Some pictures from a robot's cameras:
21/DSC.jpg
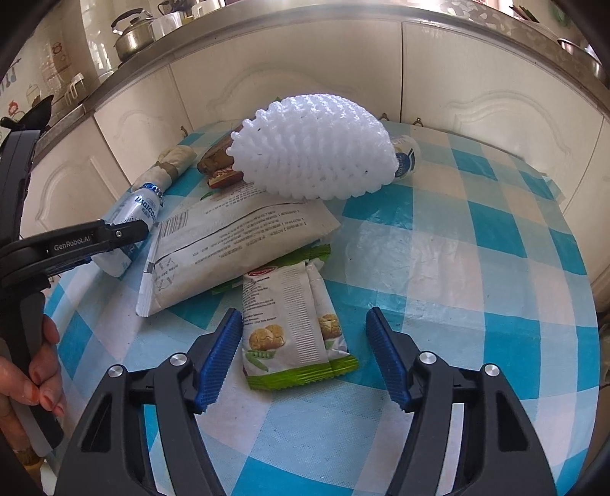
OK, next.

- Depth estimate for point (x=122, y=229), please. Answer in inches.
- 5.5 in
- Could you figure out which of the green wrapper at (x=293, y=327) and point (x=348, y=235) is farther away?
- Point (x=348, y=235)
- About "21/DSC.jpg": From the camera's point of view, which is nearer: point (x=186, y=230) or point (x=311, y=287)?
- Point (x=311, y=287)
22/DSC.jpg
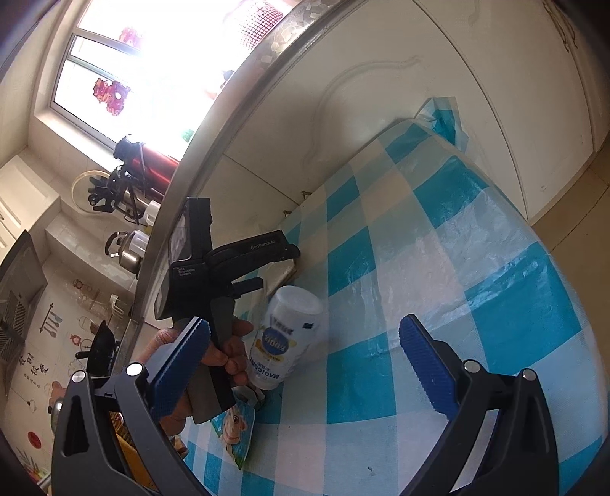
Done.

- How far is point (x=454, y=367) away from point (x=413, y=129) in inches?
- 10.7 in
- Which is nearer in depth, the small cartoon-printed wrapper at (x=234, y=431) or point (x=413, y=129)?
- The small cartoon-printed wrapper at (x=234, y=431)
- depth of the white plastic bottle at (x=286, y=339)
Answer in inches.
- 6.2 in
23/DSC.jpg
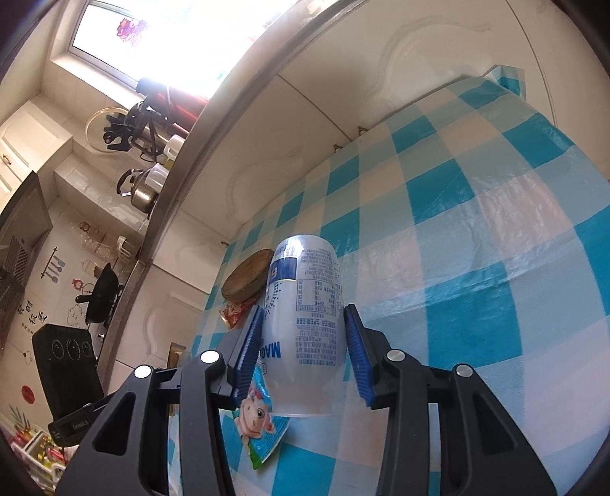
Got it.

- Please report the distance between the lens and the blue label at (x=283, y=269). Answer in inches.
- 4.6 in
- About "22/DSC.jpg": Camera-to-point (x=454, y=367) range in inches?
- 2.5 in
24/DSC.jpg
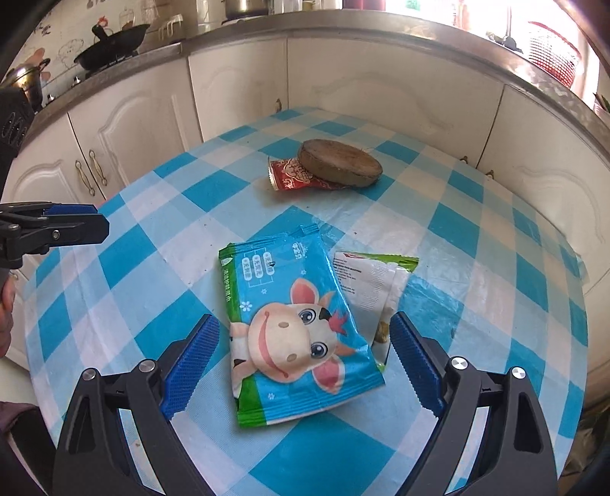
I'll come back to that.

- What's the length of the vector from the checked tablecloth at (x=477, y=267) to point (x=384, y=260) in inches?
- 4.2 in
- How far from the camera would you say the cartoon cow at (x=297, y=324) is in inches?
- 4.8 in
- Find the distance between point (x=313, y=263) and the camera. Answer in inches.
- 5.8 in
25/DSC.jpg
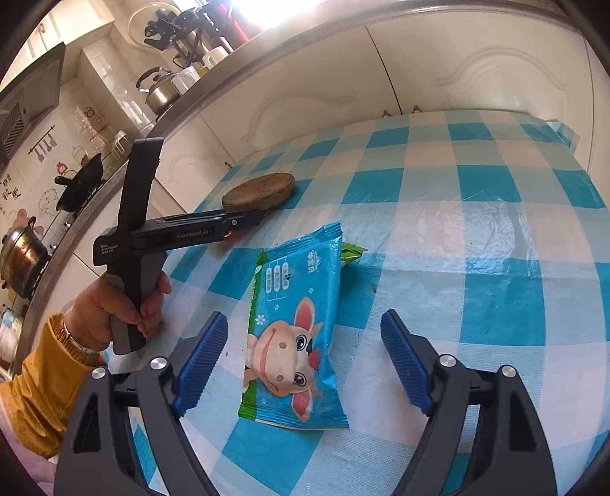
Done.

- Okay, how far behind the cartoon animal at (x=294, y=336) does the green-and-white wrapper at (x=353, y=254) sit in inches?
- 1.1 in
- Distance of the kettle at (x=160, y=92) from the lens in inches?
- 24.9 in
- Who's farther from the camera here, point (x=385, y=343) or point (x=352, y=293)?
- Point (x=352, y=293)
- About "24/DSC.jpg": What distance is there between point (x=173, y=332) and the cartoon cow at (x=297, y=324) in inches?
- 3.2 in
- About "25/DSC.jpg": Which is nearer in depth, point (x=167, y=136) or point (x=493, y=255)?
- Point (x=493, y=255)
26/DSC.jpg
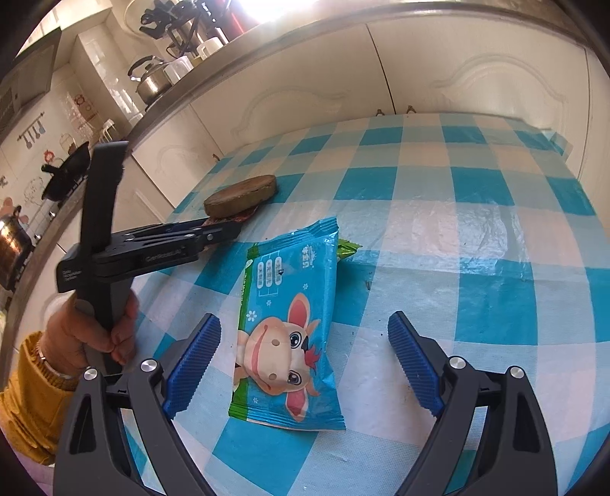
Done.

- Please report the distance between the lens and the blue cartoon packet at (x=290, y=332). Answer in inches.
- 4.7 in
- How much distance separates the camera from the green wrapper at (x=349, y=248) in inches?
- 6.0 in
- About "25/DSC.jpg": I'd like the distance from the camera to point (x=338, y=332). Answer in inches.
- 5.4 in
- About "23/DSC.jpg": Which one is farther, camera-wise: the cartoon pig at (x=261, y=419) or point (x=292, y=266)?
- The cartoon pig at (x=261, y=419)
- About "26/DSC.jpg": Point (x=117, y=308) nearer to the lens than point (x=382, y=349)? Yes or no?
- No
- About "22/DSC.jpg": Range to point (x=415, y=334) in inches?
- 3.6 in
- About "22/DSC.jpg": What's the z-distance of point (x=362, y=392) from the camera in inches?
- 5.1 in
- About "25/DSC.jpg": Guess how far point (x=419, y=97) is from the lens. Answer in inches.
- 10.8 in
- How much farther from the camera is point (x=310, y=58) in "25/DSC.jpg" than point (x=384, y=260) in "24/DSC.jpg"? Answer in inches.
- 5.5 in
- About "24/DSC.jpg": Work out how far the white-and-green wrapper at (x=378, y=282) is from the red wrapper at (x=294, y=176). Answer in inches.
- 5.1 in
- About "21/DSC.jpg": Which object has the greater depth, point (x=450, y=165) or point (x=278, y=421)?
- Point (x=450, y=165)
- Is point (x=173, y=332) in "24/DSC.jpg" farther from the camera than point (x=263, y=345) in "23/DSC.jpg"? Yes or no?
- Yes
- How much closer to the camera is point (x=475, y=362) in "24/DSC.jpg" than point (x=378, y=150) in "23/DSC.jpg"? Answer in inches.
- 6.1 in
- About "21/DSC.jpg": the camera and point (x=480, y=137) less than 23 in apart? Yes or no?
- Yes
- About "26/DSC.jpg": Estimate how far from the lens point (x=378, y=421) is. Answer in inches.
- 3.6 in
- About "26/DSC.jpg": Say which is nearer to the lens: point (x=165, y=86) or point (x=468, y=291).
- Point (x=468, y=291)
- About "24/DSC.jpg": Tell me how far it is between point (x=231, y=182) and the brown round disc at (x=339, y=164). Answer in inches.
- 4.4 in
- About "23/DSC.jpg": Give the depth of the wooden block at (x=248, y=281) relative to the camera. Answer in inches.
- 11.2 in
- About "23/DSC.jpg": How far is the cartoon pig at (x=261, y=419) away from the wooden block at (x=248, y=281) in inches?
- 6.6 in
